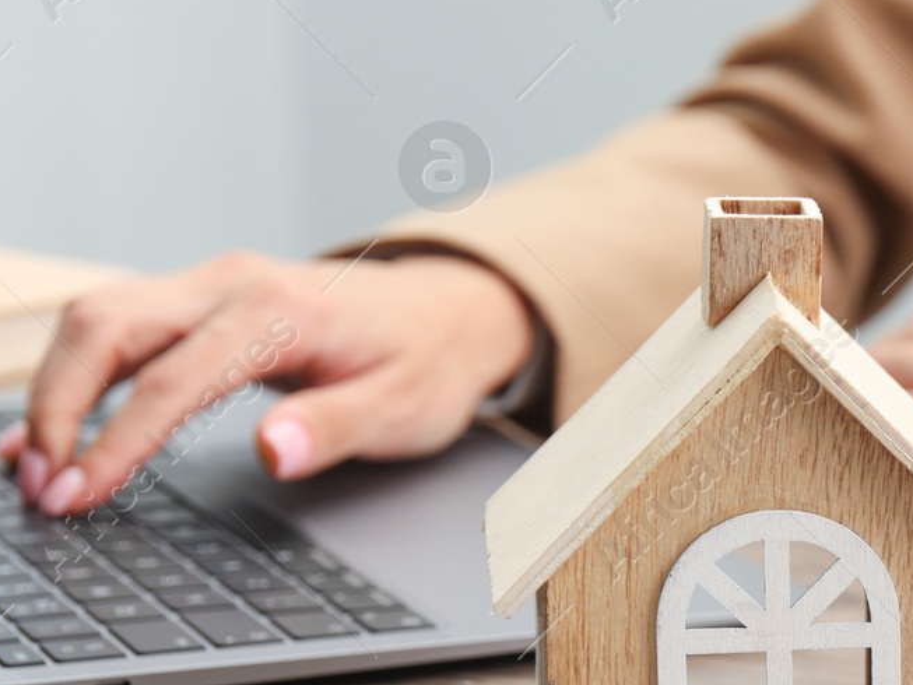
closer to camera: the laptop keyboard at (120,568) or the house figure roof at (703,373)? Should be the house figure roof.
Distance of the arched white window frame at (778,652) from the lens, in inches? I'd say 24.0 in.
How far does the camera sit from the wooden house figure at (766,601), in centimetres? The camera is 60.7 cm from the wooden house figure at (766,601).
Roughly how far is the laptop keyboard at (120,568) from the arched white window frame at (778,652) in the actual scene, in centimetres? Just about 27.4 cm.
